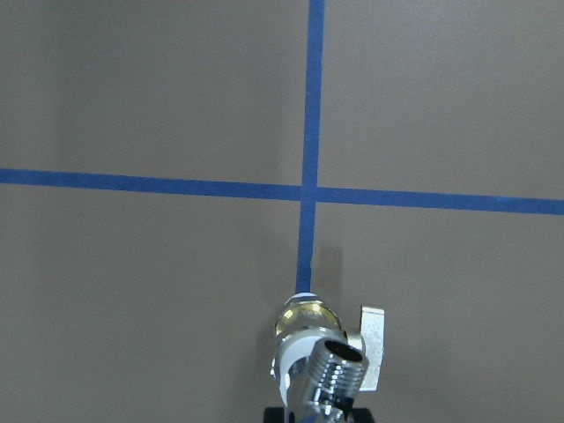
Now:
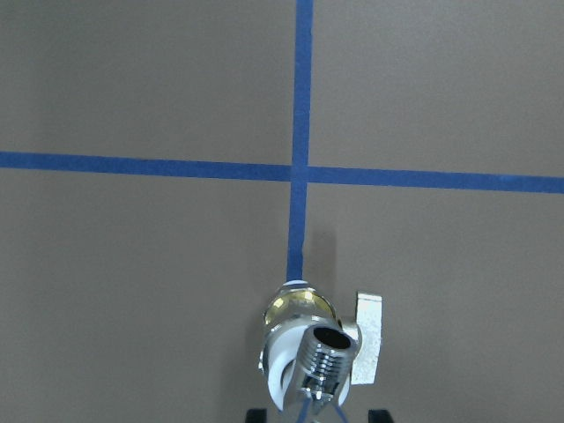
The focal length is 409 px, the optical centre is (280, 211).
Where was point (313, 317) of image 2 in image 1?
[320, 328]
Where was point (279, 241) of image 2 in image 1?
[289, 255]
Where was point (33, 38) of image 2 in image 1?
[65, 67]
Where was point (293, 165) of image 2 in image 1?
[302, 185]
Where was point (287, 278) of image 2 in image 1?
[296, 290]
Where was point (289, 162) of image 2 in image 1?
[299, 183]
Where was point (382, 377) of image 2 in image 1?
[383, 384]
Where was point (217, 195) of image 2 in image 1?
[232, 212]
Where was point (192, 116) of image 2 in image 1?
[210, 140]
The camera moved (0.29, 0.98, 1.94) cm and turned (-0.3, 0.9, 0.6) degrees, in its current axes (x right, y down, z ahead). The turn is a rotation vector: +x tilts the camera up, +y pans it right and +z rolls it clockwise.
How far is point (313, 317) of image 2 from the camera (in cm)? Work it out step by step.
Same point in image 1: (320, 328)
Lens distortion: small
Without the rotation = (320, 328) rotated by (0.3, -0.9, -0.6) degrees = (315, 325)
Disparity in y = 325 − 317 = 8 px, too small to triangulate
Depth ≈ 19.0 cm
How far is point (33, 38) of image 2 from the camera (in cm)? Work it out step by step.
Same point in image 1: (65, 67)
Lens distortion: small
Without the rotation = (65, 67) rotated by (0.3, -0.9, -0.6) degrees = (55, 66)
Disparity in y = 66 − 38 = 28 px
Pixels from centre = 66 − 211 = -145 px
Depth = (focal length × move down − pixels from centre × move ahead) ÷ disparity = (409 × 0.98 − (-145) × 1.94) ÷ 28 = (400.82 − (-281.3)) ÷ 28 = 682.12 ÷ 28 = 24.4 cm
